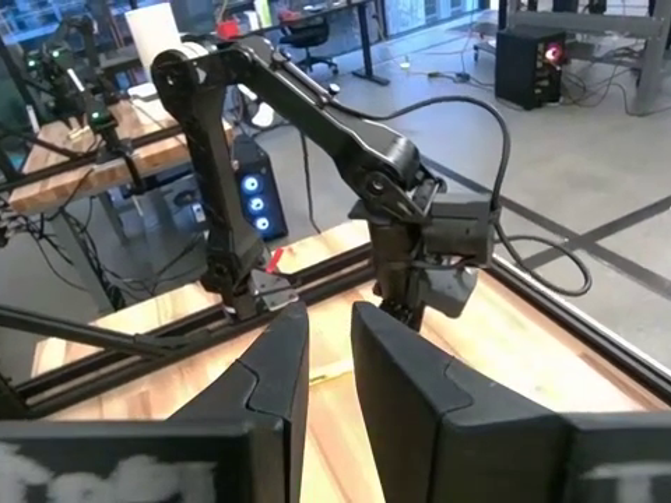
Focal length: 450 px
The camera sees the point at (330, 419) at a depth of 0.557 m.
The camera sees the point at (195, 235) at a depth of 2.471 m.
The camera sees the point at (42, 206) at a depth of 1.415 m.
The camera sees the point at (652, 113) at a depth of 3.066 m.
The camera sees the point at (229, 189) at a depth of 0.584 m.
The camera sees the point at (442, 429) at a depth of 0.062 m.
